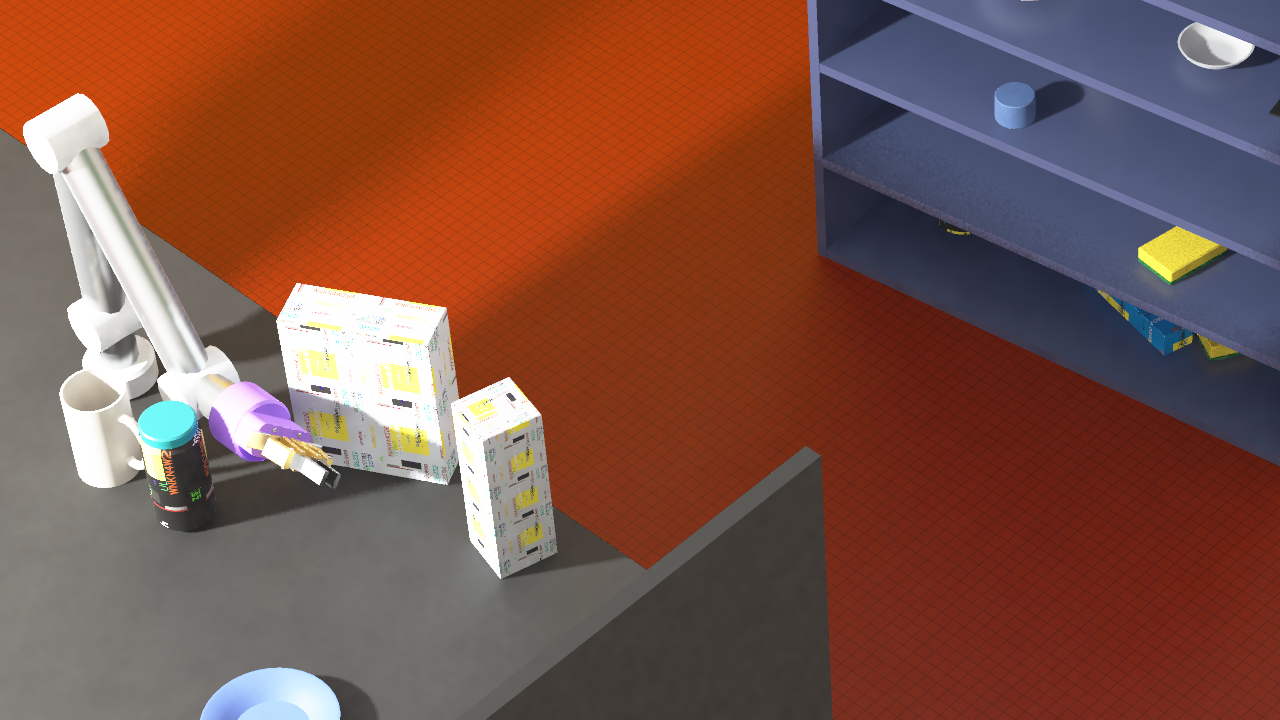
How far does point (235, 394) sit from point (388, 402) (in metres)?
0.16

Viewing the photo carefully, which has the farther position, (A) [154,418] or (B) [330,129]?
(B) [330,129]

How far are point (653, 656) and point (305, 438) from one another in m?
0.60

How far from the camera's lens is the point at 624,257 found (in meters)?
5.49

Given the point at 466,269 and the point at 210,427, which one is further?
the point at 466,269

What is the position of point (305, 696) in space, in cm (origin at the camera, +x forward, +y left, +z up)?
(373.7, 33.8, -34.0)

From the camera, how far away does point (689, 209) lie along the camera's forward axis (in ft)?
18.23

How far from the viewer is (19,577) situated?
3.90 metres

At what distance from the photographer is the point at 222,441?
3.89 metres

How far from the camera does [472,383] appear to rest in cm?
531.4

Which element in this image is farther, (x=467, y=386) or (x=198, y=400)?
(x=467, y=386)

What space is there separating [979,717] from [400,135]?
1.47 metres

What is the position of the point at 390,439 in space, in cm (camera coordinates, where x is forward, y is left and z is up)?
(393.2, 26.5, -8.4)

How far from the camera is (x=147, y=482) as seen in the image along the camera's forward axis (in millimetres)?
3988

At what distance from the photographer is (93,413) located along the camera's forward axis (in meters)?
3.91

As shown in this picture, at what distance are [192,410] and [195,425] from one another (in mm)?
19

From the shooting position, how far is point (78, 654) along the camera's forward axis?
3812 millimetres
